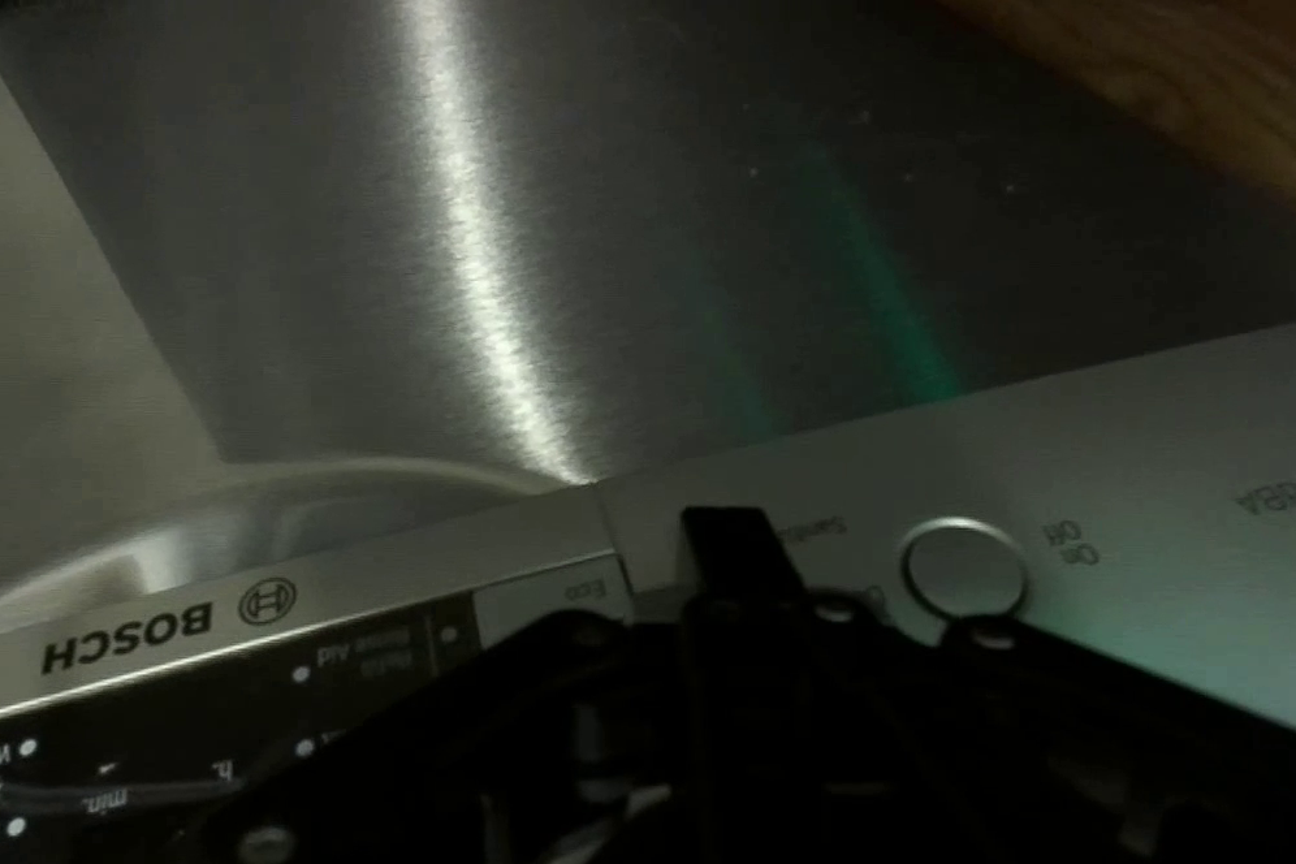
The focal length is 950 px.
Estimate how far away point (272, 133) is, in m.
0.429
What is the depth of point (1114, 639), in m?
0.156
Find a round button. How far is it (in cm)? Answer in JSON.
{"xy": [964, 574], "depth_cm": 16.7}
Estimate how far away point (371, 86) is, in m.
0.452
